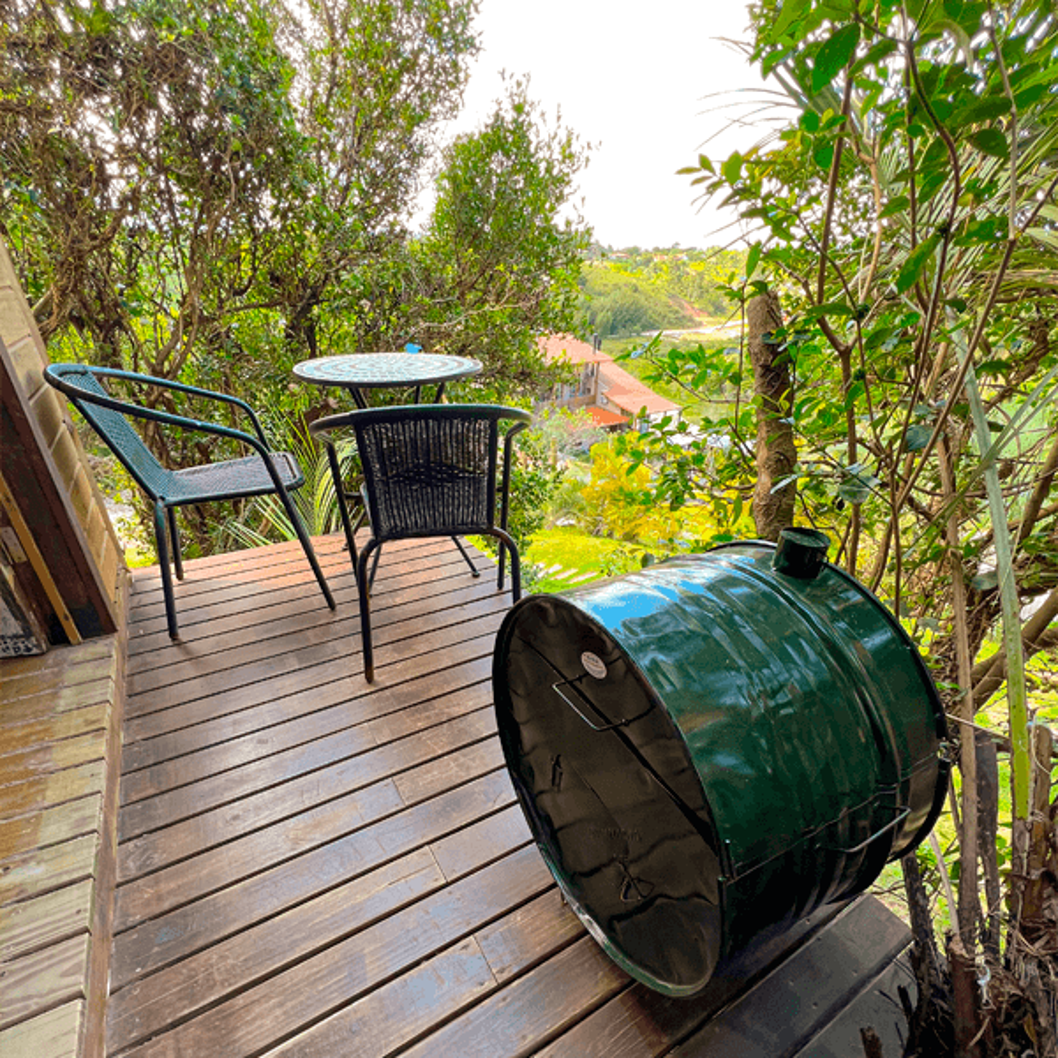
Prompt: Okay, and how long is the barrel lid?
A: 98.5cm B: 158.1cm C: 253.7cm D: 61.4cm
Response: D

